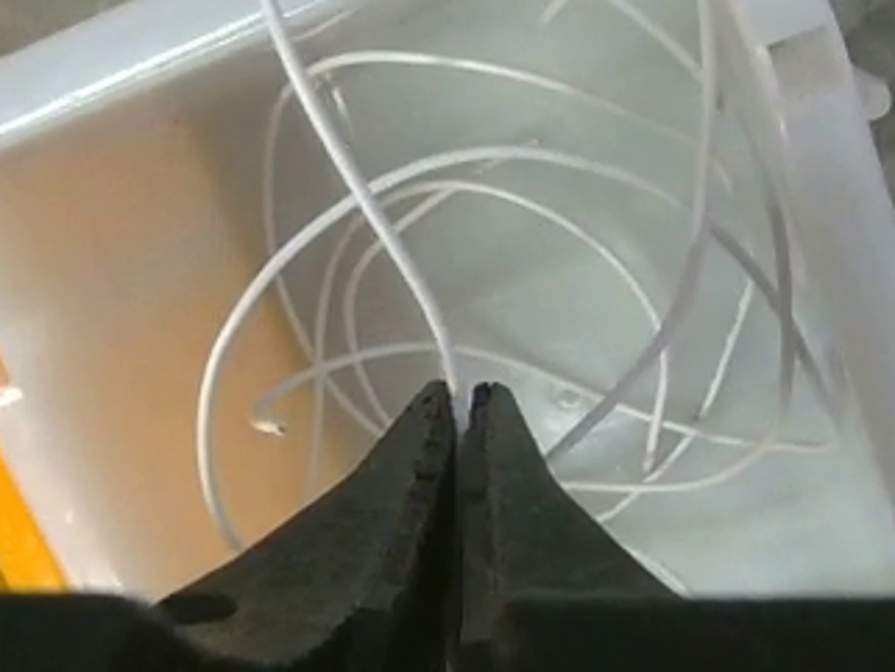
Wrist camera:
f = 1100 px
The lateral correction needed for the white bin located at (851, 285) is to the right.
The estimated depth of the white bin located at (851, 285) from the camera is 12.7 cm.
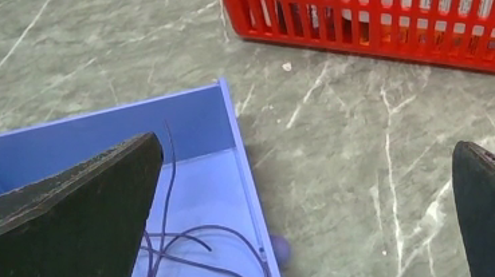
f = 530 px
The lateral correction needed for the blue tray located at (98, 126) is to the left.
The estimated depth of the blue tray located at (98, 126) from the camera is 34.4 cm.
